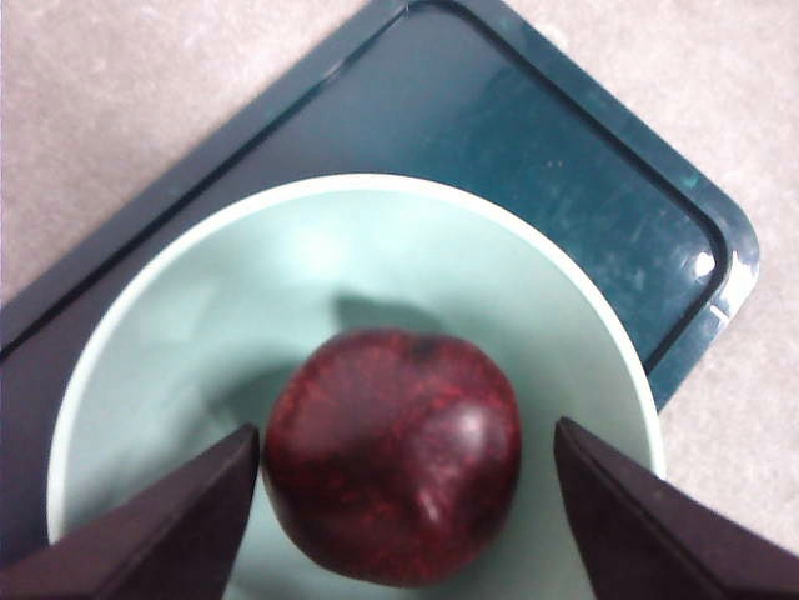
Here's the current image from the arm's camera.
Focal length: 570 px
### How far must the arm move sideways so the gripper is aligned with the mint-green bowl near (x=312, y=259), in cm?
2.6 centimeters to the left.

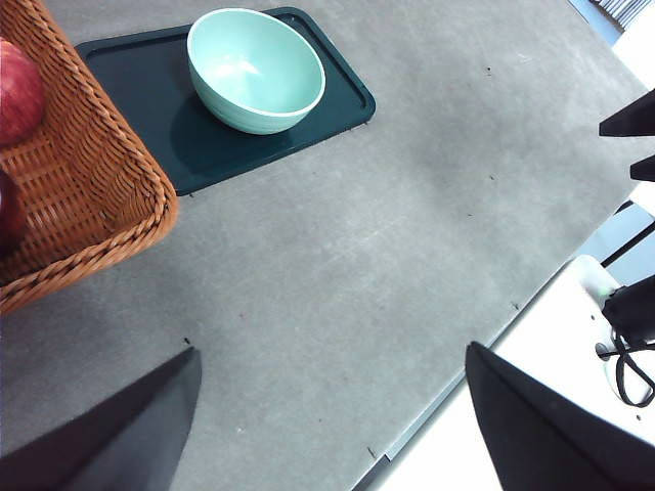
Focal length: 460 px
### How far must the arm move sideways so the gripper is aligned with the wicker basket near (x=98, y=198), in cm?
17.2 centimeters to the left.

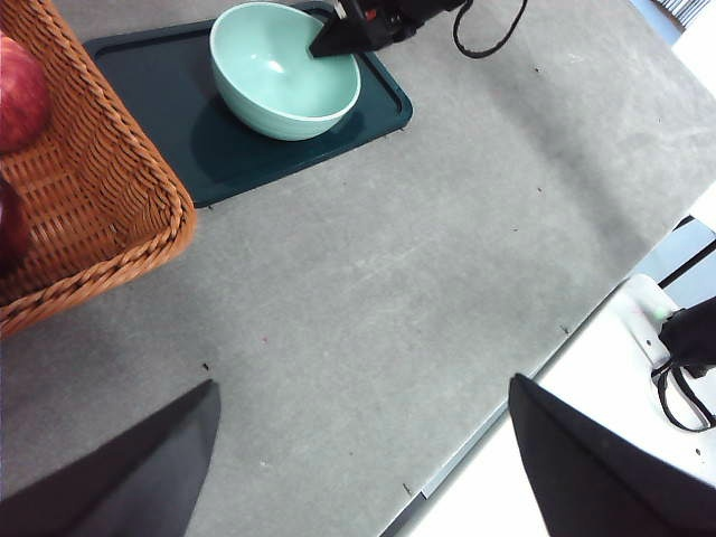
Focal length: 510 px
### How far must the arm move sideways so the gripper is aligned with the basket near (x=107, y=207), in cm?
17.1 centimeters to the left.

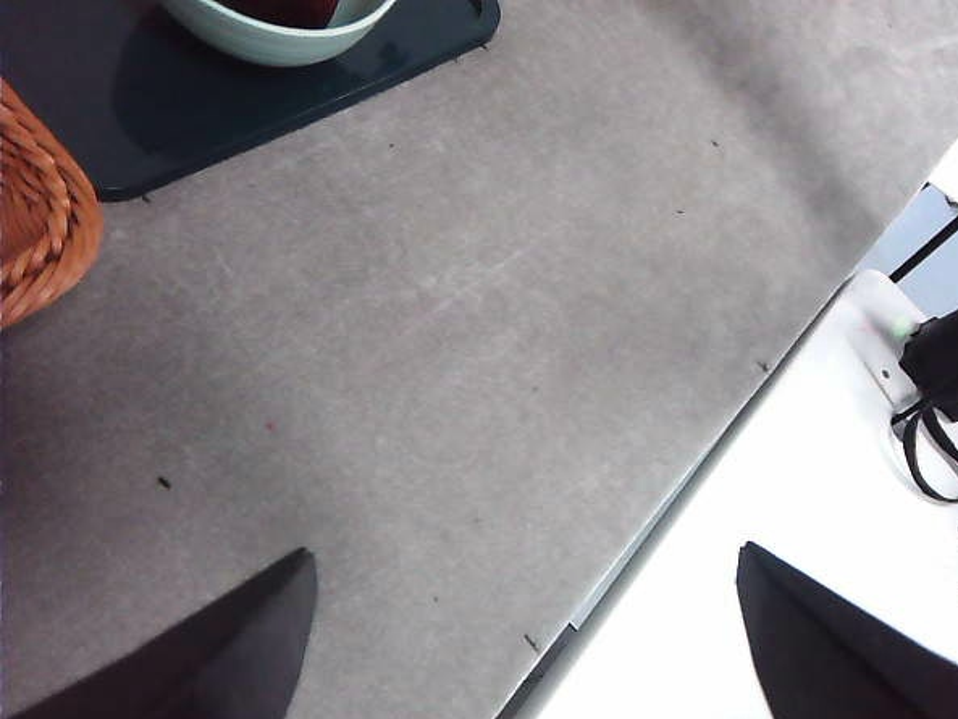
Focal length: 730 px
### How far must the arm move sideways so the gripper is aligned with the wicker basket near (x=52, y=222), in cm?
14.9 centimeters to the left.

